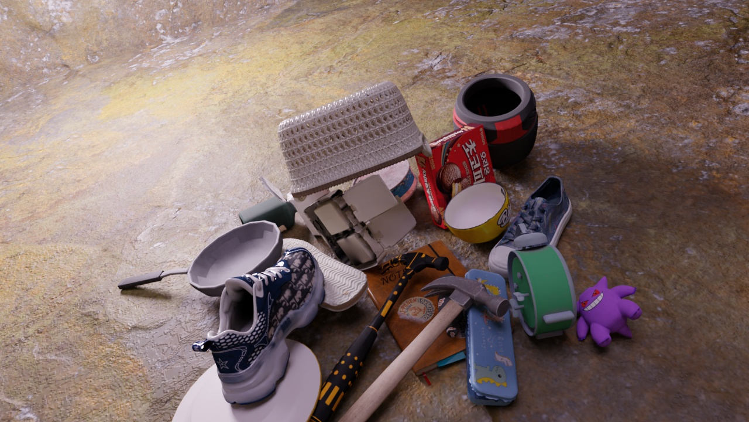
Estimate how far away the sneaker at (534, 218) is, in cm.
90.3
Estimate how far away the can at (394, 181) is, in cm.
108.8
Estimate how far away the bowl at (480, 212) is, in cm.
94.4
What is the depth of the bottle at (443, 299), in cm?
80.3
